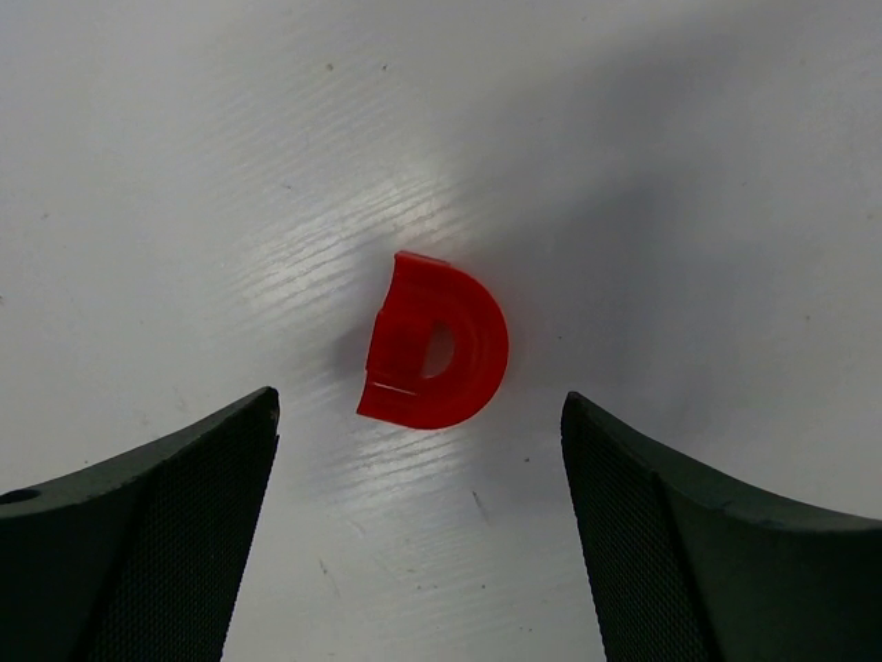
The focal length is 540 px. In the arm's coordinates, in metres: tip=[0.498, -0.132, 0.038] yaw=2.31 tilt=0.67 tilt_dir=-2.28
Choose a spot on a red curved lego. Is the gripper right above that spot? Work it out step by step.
Red curved lego: at (430, 295)
Spot straight below the gripper: (422, 387)
Error right in the picture ≈ 0.002 m
Error up in the picture ≈ 0.027 m
Picture right, in the arm's axes = (cos(yaw), sin(yaw)) = (cos(2.31), sin(2.31)) = (-0.674, 0.739)
Picture up, in the arm's axes = (-sin(yaw), cos(yaw)) = (-0.739, -0.674)
Move = error right × picture right + error up × picture up = 0.002 × (-0.674, 0.739) + 0.027 × (-0.739, -0.674) = (-0.021, -0.017) m
Goal = tip + move = (0.498, -0.132) + (-0.021, -0.017) = (0.477, -0.149) m
Distance to move = √((-0.021)² + (-0.017)²) = 0.027 m
Lined up (within 0.02 m)? 0.027 ≥ 0.02, so no
